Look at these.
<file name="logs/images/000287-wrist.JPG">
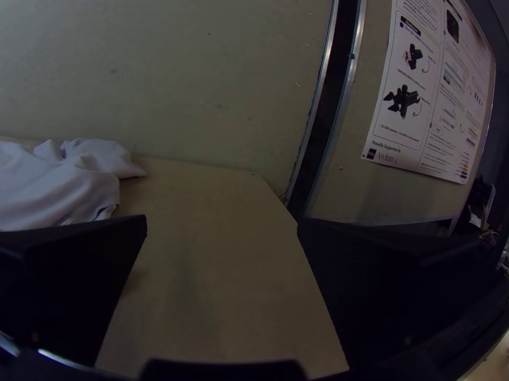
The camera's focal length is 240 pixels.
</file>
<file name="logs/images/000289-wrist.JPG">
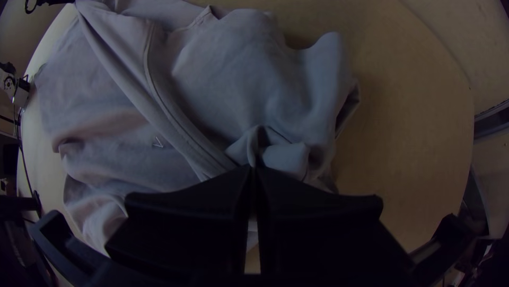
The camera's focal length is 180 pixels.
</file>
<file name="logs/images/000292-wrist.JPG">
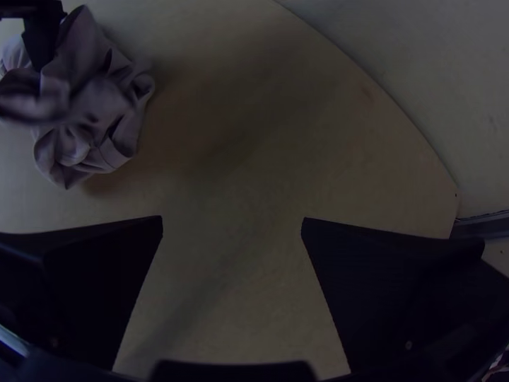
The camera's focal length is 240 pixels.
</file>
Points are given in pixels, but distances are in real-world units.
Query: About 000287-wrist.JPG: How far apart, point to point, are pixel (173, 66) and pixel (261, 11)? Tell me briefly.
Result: Estimated: 24.5cm.
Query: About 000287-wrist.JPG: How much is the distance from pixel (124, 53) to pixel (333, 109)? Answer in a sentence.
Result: The distance is about 54.1cm.
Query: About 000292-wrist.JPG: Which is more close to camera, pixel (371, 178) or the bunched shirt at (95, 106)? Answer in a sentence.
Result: I'd say the bunched shirt at (95, 106).
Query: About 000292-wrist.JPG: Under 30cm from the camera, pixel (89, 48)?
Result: Yes
